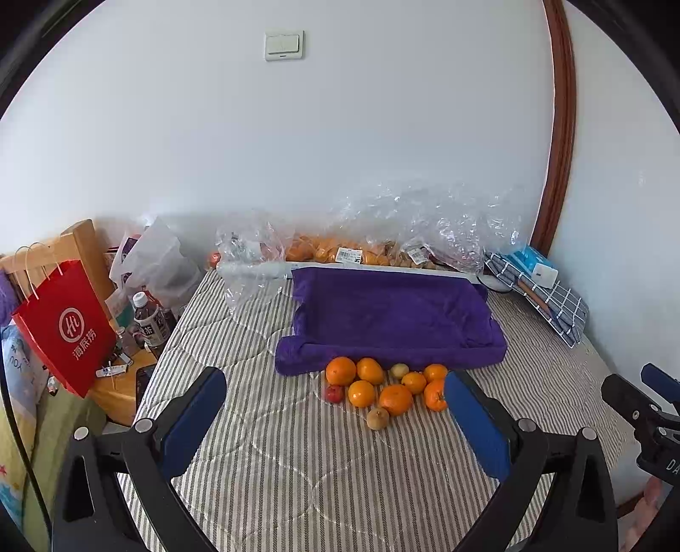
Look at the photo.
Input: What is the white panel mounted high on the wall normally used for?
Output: It is a switch, normally used to turn lights on and off.
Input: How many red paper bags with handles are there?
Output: Just one.
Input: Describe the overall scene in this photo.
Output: A striped, quilted bedspread has a purple cloth laid in a shallow tray, with a group of orange, red and brown fruits in front of it. Clear plastic bags, some holding more orange fruit, lie against the white wall behind. To the left is a cluttered wooden nightstand with a bottle and bags, and dark gripper jaws with blue pads reach in from the bottom.
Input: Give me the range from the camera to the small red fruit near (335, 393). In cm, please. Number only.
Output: 31.1
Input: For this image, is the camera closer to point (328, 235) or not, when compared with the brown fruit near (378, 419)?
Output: No
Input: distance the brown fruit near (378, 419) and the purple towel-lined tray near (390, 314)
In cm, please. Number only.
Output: 21.2
